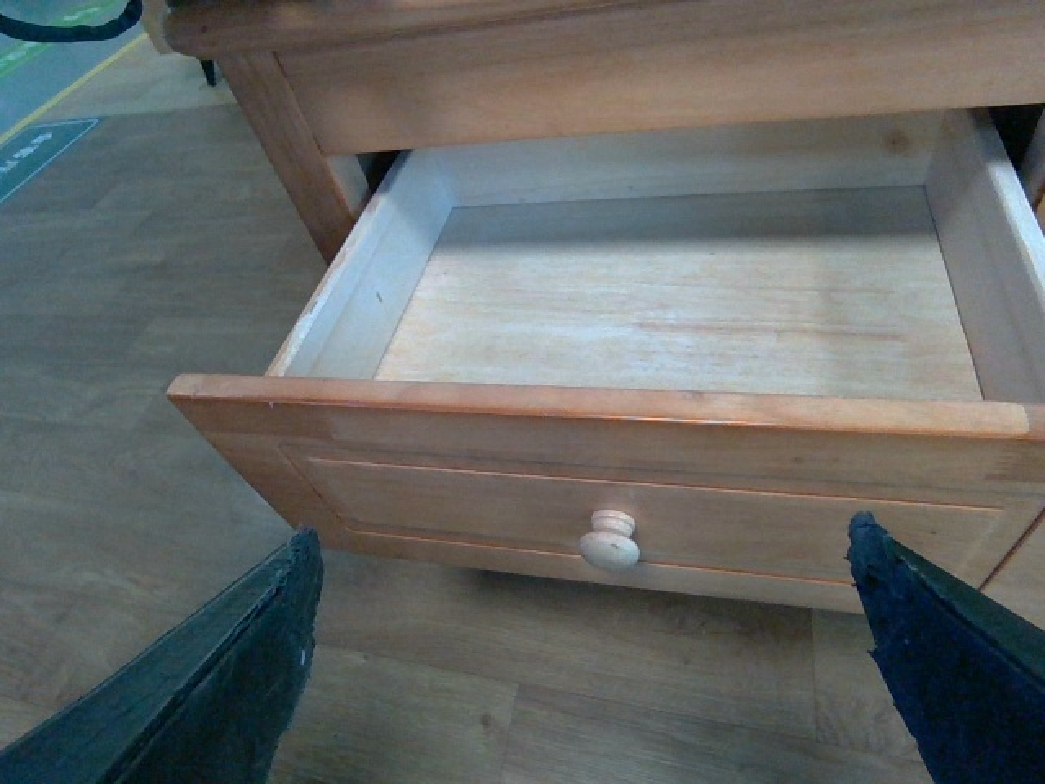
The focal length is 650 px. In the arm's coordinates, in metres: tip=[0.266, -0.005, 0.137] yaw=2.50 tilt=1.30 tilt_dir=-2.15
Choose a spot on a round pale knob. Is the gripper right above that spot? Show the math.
Round pale knob: pixel (613, 541)
Where the gripper would land: below the picture
Error right in the picture ≈ -0.001 m
Error up in the picture ≈ 0.083 m
Picture right, in the arm's axes = (cos(yaw), sin(yaw)) = (cos(2.50), sin(2.50)) = (-0.801, 0.598)
Picture up, in the arm's axes = (-sin(yaw), cos(yaw)) = (-0.598, -0.801)
Move = error right × picture right + error up × picture up = -0.001 × (-0.801, 0.598) + 0.083 × (-0.598, -0.801) = (-0.049, -0.067) m
Target = tip + move = (0.266, -0.005) + (-0.049, -0.067) = (0.217, -0.072) m
Length of the move = √((-0.049)² + (-0.067)²) = 0.083 m
Lined up (within 0.02 m)? 0.083 ≥ 0.02, so no
